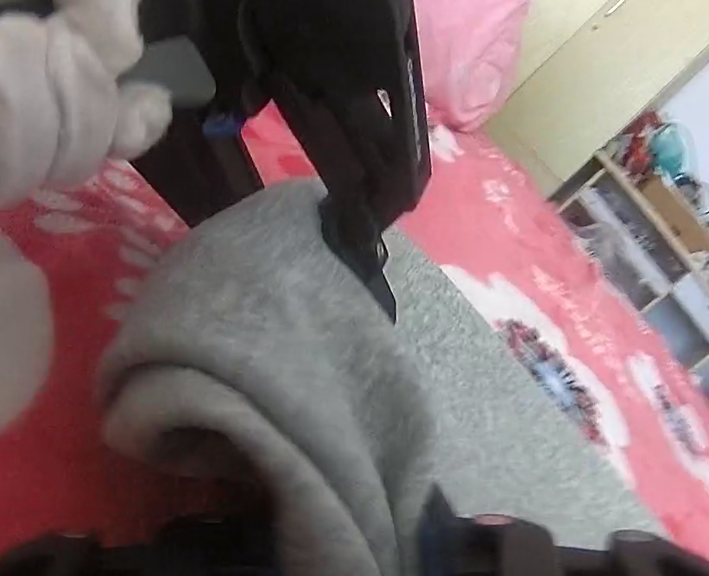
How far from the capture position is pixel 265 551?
9.7 centimetres

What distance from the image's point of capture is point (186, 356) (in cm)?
11.9

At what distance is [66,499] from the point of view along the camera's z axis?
0.494ft

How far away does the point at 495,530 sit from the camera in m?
0.098

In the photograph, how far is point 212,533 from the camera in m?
0.095

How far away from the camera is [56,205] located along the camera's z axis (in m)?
0.239

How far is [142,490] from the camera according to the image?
17.0cm

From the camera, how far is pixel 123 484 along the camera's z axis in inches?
6.59

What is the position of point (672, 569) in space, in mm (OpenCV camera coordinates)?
(47, 40, 79)

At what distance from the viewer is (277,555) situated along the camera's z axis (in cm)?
9.7
